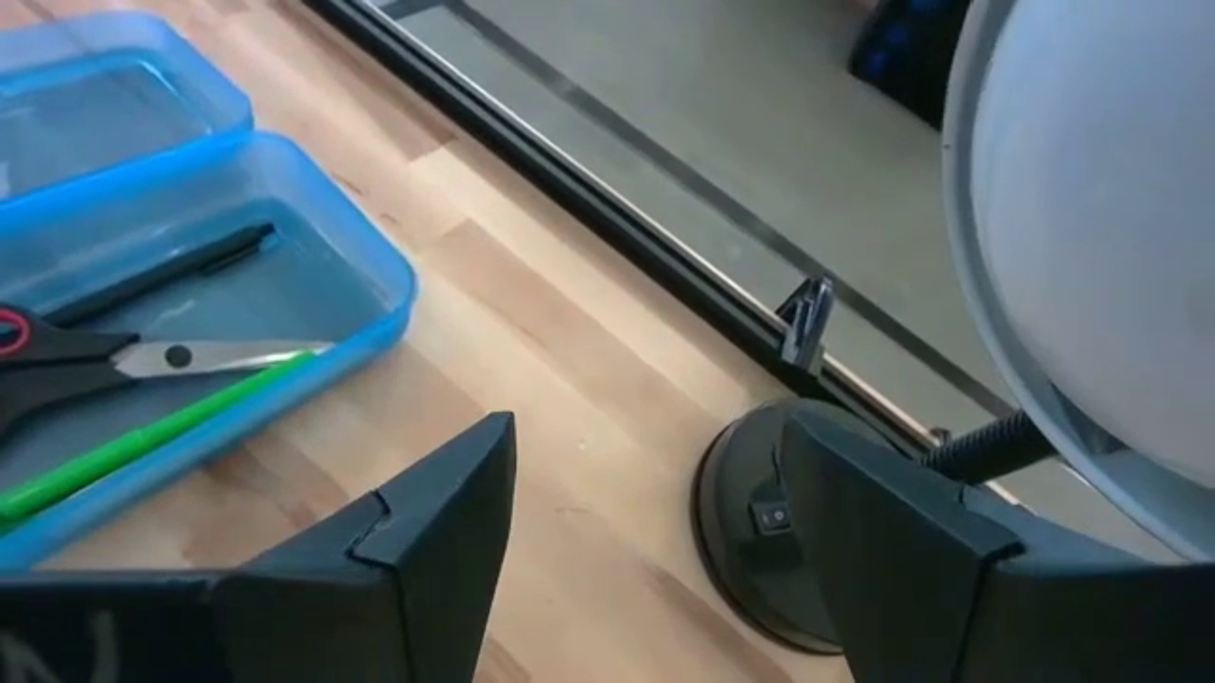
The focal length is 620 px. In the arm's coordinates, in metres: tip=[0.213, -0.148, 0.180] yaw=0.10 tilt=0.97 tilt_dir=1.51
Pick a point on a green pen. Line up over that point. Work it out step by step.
Green pen: pixel (131, 446)
Spot straight below the gripper: (527, 627)
Offset right in the picture ≈ -0.165 m
Offset up in the picture ≈ 0.055 m
Picture right, in the arm's axes = (cos(yaw), sin(yaw)) = (cos(0.10), sin(0.10)) = (0.995, 0.100)
Picture up, in the arm's axes = (-sin(yaw), cos(yaw)) = (-0.100, 0.995)
Move = offset right × picture right + offset up × picture up = -0.165 × (0.995, 0.100) + 0.055 × (-0.100, 0.995) = (-0.170, 0.038) m
Goal = tip + move = (0.213, -0.148) + (-0.170, 0.038) = (0.043, -0.110) m
Distance to move = √((-0.170)² + 0.038²) = 0.174 m
Already lined up (within 0.02 m)? 0.174 ≥ 0.02, so no
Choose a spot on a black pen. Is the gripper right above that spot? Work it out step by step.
Black pen: pixel (164, 266)
Spot straight below the gripper: (527, 627)
Offset right in the picture ≈ -0.190 m
Offset up in the picture ≈ 0.151 m
Picture right, in the arm's axes = (cos(yaw), sin(yaw)) = (cos(0.10), sin(0.10)) = (0.995, 0.100)
Picture up, in the arm's axes = (-sin(yaw), cos(yaw)) = (-0.100, 0.995)
Move = offset right × picture right + offset up × picture up = -0.190 × (0.995, 0.100) + 0.151 × (-0.100, 0.995) = (-0.204, 0.131) m
Goal = tip + move = (0.213, -0.148) + (-0.204, 0.131) = (0.009, -0.017) m
Distance to move = √((-0.204)² + 0.131²) = 0.242 m
Lined up (within 0.02 m)? 0.242 ≥ 0.02, so no
